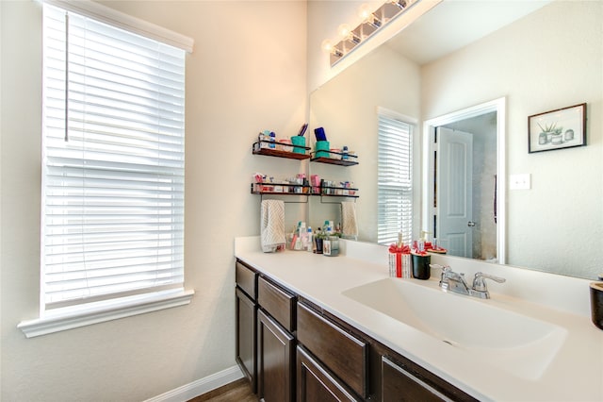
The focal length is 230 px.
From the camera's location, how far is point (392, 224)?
4.06 ft

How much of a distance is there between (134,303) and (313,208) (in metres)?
1.22

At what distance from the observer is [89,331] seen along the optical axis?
1.13 m

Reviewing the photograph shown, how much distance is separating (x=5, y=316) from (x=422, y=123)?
6.61ft

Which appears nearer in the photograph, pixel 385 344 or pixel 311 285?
pixel 385 344

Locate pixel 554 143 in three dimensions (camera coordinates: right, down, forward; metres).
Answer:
(0.79, -0.18, 0.73)

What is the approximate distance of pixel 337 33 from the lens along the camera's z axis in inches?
61.8

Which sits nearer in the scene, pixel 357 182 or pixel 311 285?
pixel 311 285

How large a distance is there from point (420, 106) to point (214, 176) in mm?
1213

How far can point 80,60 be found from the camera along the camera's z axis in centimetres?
112

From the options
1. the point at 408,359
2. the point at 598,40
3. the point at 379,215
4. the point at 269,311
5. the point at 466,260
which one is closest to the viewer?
the point at 408,359

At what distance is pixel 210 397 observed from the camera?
1.39 metres

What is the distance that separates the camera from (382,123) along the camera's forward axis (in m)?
1.29

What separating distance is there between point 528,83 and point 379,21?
33.1 inches

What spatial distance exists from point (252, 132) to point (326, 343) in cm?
134

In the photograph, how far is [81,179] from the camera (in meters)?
1.12

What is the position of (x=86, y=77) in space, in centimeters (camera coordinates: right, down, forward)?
(-105, -60, 114)

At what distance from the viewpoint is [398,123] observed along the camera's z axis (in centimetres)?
119

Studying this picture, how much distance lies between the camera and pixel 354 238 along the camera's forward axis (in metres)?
1.48

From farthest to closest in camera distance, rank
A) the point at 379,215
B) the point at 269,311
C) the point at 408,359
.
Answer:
the point at 379,215, the point at 269,311, the point at 408,359

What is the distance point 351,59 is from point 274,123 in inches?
25.8

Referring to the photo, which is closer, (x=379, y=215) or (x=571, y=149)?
(x=571, y=149)

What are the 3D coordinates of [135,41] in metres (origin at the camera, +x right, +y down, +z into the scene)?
(-0.90, -0.86, 1.25)
